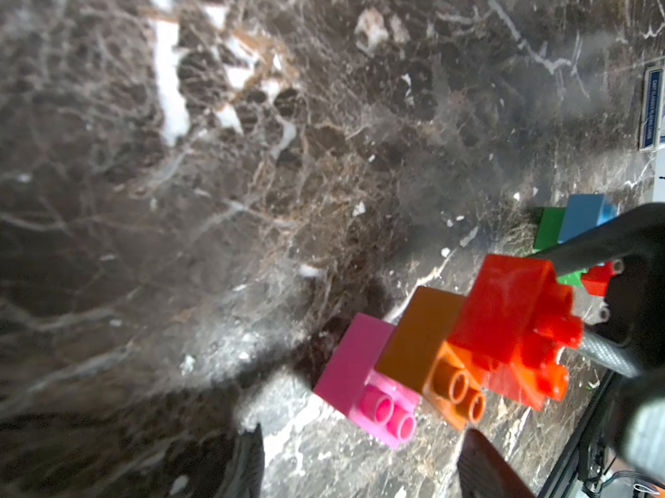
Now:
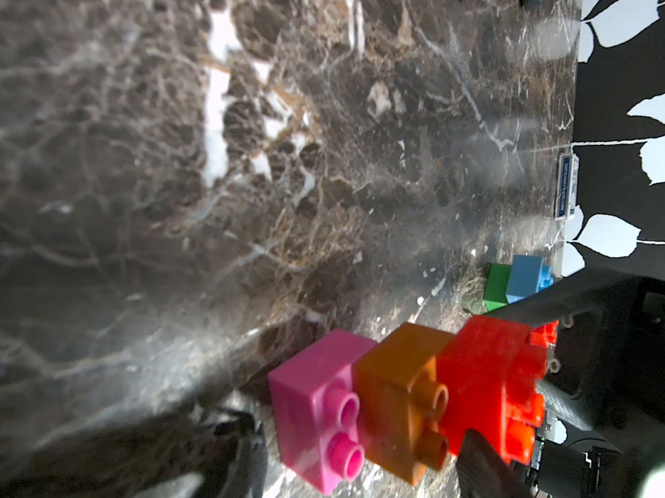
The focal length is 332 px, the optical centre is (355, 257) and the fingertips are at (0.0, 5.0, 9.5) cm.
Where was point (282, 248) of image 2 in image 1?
[265, 203]
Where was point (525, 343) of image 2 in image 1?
[545, 288]
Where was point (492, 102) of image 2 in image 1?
[536, 15]
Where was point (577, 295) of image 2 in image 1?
[619, 236]
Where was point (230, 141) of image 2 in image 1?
[189, 96]
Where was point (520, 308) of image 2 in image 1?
[551, 254]
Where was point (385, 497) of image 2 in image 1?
[415, 449]
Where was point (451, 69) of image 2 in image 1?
out of view
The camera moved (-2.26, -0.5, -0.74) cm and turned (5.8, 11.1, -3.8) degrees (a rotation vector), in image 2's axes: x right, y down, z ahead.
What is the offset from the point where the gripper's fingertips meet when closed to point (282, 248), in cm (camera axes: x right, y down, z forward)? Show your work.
Same point in image 1: (265, 203)
Lens distortion: small
Without the rotation = (265, 203) rotated by (-5.8, -11.1, 3.8) degrees = (196, 226)
Shift in x = 196 - 282 = -86 px
Pixels from centre = 196 - 355 = -159 px
Depth = (focal length * move right - pixels from centre * move ahead) / shift = (332 * (-2.26) - (-159) * (-0.74)) / (-86) = (-750.32 - 117.66) / (-86) = -867.98 / (-86) = 10.1 cm
Right of the camera = (x - centre x) * depth / focal length = (282 - 355) * 10.1 / 332 = -2.2 cm
Down from the camera = (y - centre y) * depth / focal length = (248 - 257) * 10.1 / 332 = -0.3 cm
From the fingertips = (right, down, depth) - fingertips = (-2.2, -0.3, 10.1) - (0.0, 5.0, 9.5) = (-2.2, -5.3, 0.6) cm
Between the fingers? no
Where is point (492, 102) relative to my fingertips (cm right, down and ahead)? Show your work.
Same point in image 1: (536, 15)
Lens distortion: small
Without the rotation = (536, 15) rotated by (-5.8, -11.1, 3.8) degrees = (464, 88)
Shift in x = 464 - 492 = -28 px
Pixels from centre = 464 - 355 = 109 px
Depth = (focal length * move right - pixels from centre * move ahead) / shift = (332 * (-2.26) - 109 * (-0.74)) / (-28) = (-750.32 - (-80.66)) / (-28) = -669.66 / (-28) = 23.9 cm
Right of the camera ≈ 9.9 cm
Down from the camera ≈ -10.4 cm
From the fingertips = (right, down, depth) - fingertips = (9.9, -10.4, 23.9) - (0.0, 5.0, 9.5) = (9.9, -15.4, 14.4) cm
Between the fingers? no
